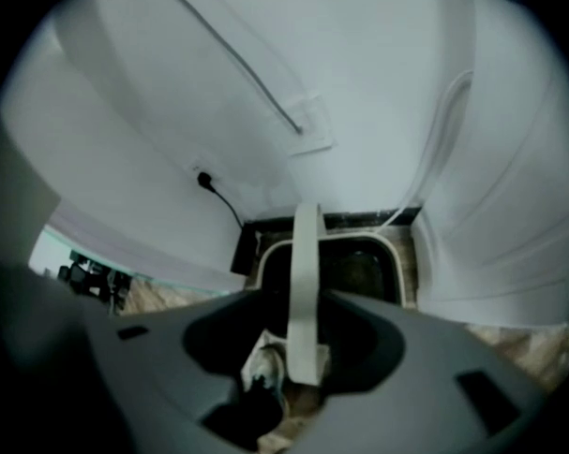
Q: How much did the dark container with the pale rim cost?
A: Can't tell from the photo
Q: Give the depth of the point at 306,277 relative to the camera. [mm] No need to be exact.
A: 96
Q: i need the depth for pixel 280,193
[mm] No need to be exact.
A: 348
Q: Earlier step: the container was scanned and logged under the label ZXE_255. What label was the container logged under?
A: ZXE_255
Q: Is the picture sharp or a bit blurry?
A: A bit blurry
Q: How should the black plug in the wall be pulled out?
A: Grip the plug body, not the cord
Q: Distance between pixel 294,318 and the point at 306,277 please
[mm] No need to be exact.
A: 30
